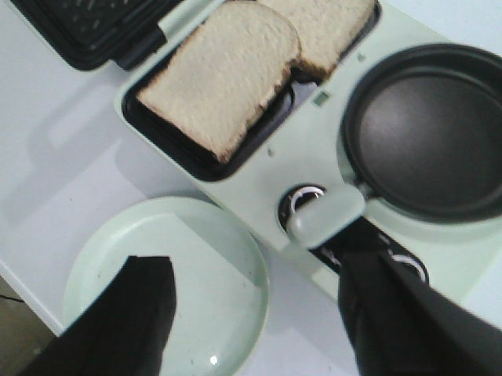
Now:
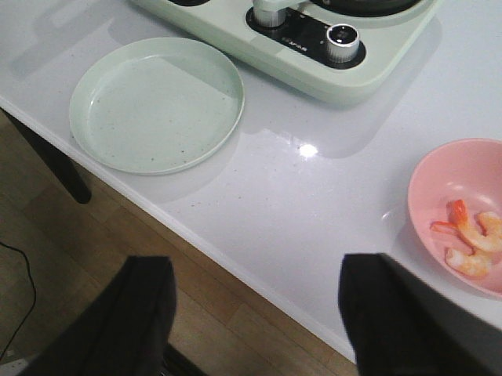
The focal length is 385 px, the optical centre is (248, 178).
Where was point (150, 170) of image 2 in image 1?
out of view
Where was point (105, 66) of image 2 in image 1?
[108, 231]
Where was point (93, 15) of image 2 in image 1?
[97, 132]
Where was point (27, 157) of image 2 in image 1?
hidden
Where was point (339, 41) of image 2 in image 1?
hidden
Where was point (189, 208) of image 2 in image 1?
out of view
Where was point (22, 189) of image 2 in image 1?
hidden
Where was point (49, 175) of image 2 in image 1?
hidden
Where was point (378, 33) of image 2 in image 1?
[448, 250]
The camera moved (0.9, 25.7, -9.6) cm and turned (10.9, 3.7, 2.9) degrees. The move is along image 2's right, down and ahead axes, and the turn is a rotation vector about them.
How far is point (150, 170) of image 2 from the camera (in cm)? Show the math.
In image 1: out of view, so can't triangulate
Depth by eye ≈ 38.8 cm
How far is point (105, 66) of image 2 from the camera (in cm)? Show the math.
In image 1: (108, 231)
Lens distortion: small
With the camera's turn undone = (108, 231) rotated by (-10.9, -3.7, -2.9) degrees = (76, 320)
Shift in y = 320 - 66 = 254 px
Pixels from centre = 320 - 178 = 142 px
Depth = (focal length · move down - pixels from centre · move ahead) / shift = (385 · 25.7 - 142 · (-9.6)) / 254 = (9894.5 - (-1363.2)) / 254 = 11257.7 / 254 = 44.3 cm
